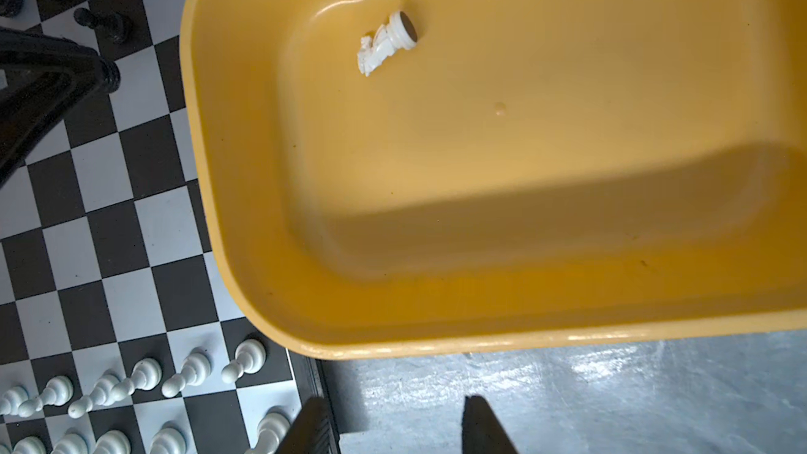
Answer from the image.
(1) To close up the packing gap between the gripper and the black square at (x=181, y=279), which direction should the black square be pushed, as seen from the camera, right or left?
Solution: right
(2) If the gripper moves left in the camera's view, relative to the black square is it heading away from it or toward it?
Solution: toward it
